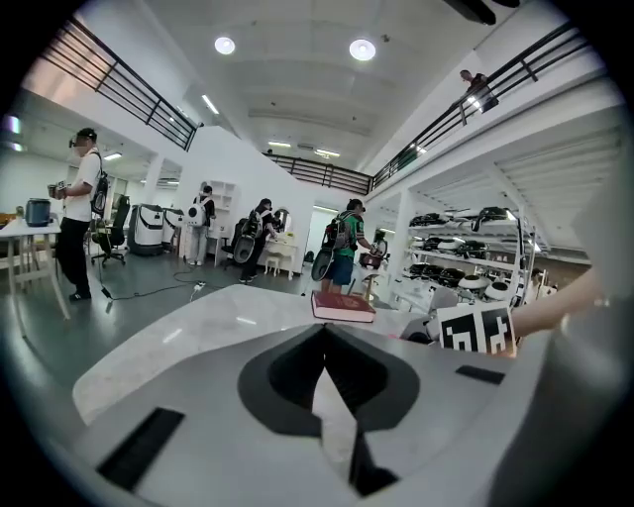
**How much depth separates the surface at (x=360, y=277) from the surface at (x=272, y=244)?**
1.13 m

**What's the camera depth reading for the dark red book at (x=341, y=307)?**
0.50 m

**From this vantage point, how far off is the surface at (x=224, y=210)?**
3.22 m

